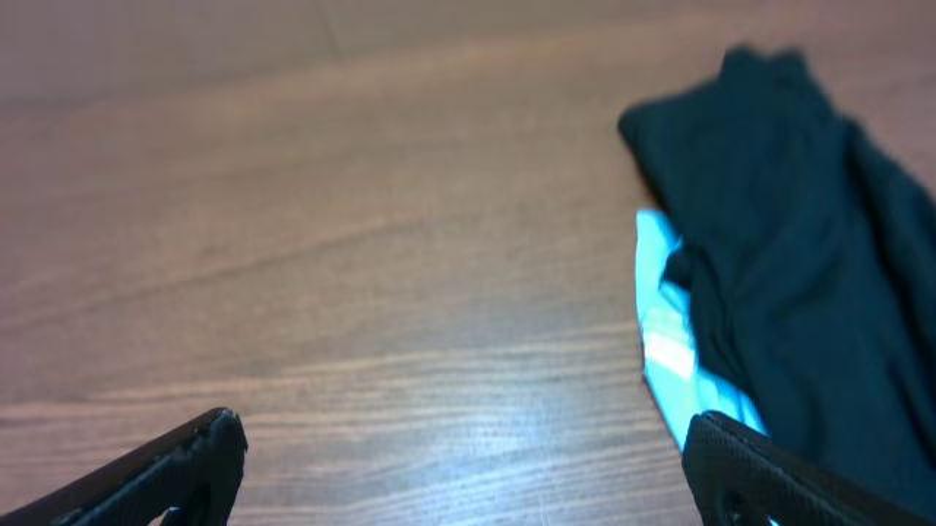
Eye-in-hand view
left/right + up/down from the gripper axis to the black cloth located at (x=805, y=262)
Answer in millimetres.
right by 211 mm, then down by 51 mm
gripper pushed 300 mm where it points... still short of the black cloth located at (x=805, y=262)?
no
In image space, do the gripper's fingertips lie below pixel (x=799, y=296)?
yes
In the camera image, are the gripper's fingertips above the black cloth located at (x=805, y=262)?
no
